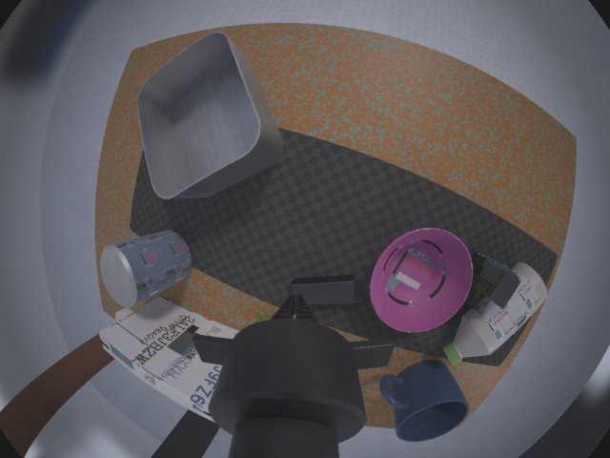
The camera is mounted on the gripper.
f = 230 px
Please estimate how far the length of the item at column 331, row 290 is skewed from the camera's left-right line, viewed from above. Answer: 7 deg
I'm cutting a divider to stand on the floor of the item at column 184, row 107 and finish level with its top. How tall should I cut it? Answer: 7.0 cm
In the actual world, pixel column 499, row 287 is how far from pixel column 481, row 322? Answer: 5.6 cm
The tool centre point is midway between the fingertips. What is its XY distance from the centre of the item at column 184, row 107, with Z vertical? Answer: 20.9 cm
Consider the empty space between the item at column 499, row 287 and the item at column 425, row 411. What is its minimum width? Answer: 11.5 cm
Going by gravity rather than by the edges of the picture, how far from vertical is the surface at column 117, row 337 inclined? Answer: 0 deg
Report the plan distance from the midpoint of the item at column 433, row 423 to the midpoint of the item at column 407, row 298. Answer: 19.2 cm
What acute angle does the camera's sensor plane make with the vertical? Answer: 77 deg
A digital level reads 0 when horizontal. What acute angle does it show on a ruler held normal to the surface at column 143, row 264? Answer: 0 deg
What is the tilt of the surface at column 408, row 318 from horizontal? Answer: 61 deg
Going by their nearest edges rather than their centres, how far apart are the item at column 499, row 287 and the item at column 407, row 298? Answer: 1.4 cm
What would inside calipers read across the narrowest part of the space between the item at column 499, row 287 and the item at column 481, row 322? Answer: 0.9 cm
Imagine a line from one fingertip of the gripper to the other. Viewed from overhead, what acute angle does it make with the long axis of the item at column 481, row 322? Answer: 41 deg
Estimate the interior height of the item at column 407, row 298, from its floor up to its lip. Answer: 4.3 cm
